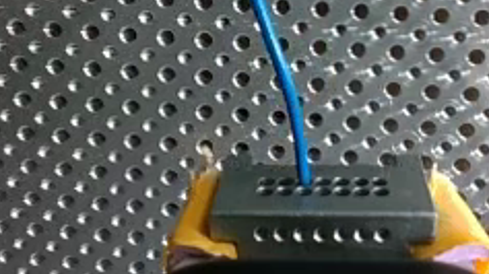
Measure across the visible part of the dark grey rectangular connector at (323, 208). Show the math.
Physical size ~ 4.1 cm
Edge pixels: (213, 208), (434, 208)
Size in the image = 434 - 213 = 221 px
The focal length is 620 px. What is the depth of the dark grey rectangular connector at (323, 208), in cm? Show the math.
Depth = focal length * physical size / size in the image = 620 * 4.1 / 221 = 11.5 cm
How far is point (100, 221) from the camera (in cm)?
36.0
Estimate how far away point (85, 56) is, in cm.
33.1
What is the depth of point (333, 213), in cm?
11.3
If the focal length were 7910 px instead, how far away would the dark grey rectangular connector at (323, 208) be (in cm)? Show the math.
Depth = focal length * physical size / size in the image = 7910 * 4.1 / 221 = 146.7 cm
